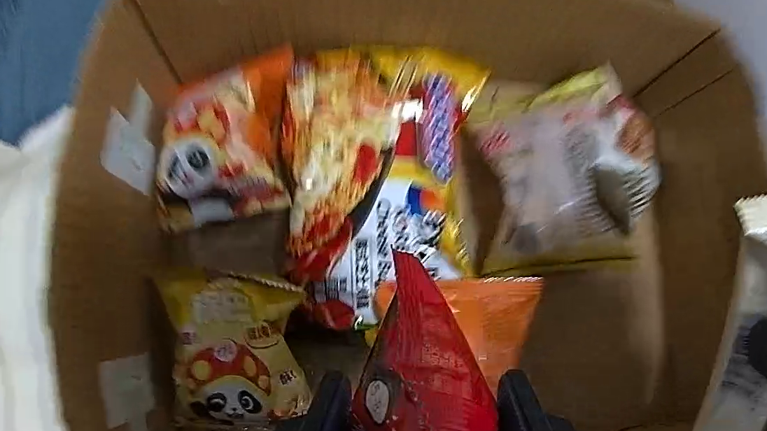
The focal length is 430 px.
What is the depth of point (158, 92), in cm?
19.0
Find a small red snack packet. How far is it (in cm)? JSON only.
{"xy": [424, 406], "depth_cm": 8.7}
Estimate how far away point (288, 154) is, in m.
0.208
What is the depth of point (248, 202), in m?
0.194
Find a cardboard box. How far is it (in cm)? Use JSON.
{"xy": [622, 343], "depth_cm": 26.4}
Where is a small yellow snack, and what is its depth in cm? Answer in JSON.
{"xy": [237, 371], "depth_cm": 19.1}
